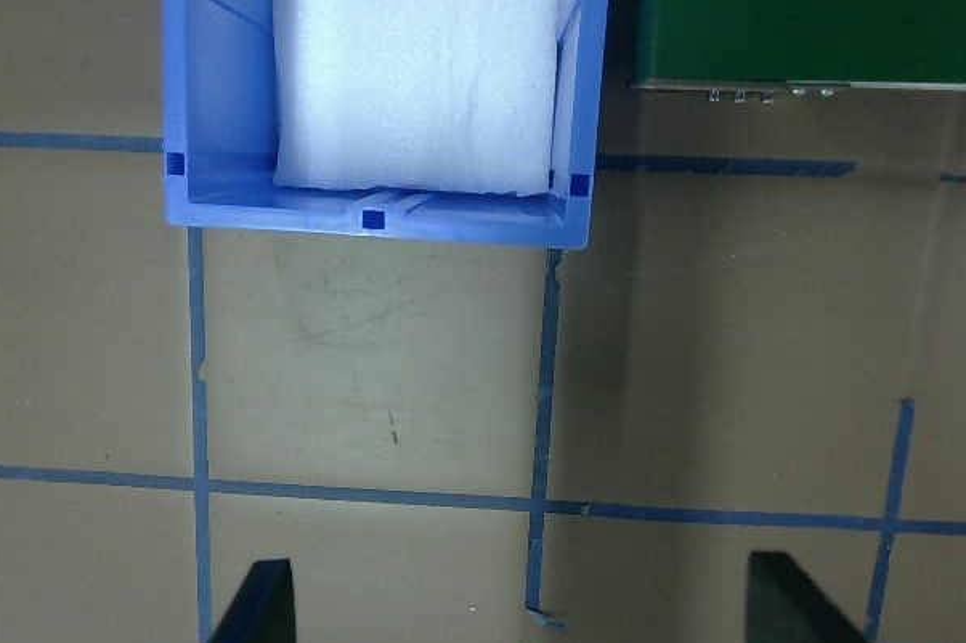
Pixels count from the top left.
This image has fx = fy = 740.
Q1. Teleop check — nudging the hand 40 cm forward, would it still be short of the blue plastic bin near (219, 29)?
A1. No.

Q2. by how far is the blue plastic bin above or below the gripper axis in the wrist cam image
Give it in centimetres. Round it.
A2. 17 cm up.

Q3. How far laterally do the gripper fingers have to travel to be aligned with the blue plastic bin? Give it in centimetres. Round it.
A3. 13 cm to the left.

